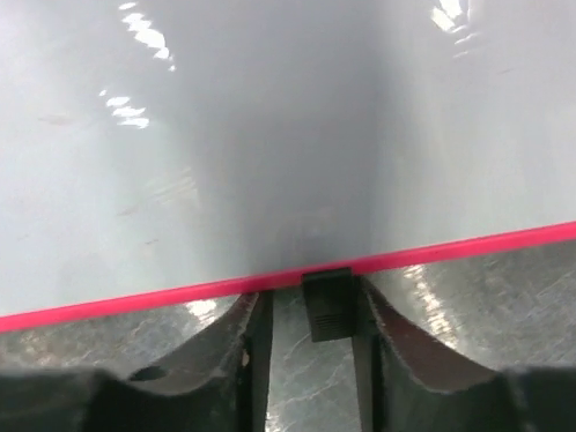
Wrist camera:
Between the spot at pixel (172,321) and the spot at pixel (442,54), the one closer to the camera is the spot at pixel (442,54).
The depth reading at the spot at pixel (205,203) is 0.146 meters.
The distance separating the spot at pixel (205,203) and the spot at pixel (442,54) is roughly 0.087 meters.
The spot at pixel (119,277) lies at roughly 0.156 meters from the camera.
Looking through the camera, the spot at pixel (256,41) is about 0.140 meters away.
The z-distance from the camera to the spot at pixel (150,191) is 0.148 meters.
